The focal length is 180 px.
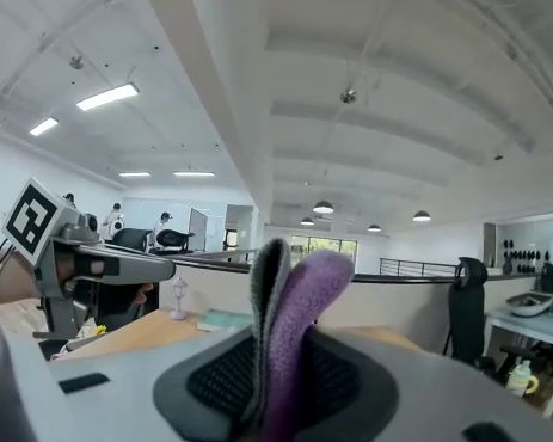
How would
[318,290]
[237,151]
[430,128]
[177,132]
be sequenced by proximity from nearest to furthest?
[318,290] → [237,151] → [430,128] → [177,132]

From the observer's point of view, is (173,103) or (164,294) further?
(173,103)

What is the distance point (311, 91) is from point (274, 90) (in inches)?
23.46

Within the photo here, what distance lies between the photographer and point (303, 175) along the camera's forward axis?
5172 millimetres

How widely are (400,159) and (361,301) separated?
14.275ft

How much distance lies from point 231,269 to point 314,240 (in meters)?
6.343

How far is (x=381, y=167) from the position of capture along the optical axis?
13.865 feet

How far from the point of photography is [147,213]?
205.27 inches

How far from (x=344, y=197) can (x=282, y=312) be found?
6.457 metres

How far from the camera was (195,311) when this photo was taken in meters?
0.798

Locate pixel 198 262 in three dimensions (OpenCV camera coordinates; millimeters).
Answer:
(-406, 212, 879)

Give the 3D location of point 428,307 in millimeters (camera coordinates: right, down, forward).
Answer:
(892, 494, 794)

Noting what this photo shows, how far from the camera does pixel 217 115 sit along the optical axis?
1.371 meters

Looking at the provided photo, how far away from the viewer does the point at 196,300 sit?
807mm

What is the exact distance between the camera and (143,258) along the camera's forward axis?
0.158 m

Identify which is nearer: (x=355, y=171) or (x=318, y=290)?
(x=318, y=290)

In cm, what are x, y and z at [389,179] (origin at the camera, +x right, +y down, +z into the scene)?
(324.1, -121.9, 461.9)

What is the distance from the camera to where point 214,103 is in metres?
1.223

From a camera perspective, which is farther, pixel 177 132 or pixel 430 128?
pixel 177 132

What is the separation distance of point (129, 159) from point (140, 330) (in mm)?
6159

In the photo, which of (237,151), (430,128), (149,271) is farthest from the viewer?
(430,128)

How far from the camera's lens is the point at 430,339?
2.494ft

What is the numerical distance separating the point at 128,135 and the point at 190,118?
1.897 m
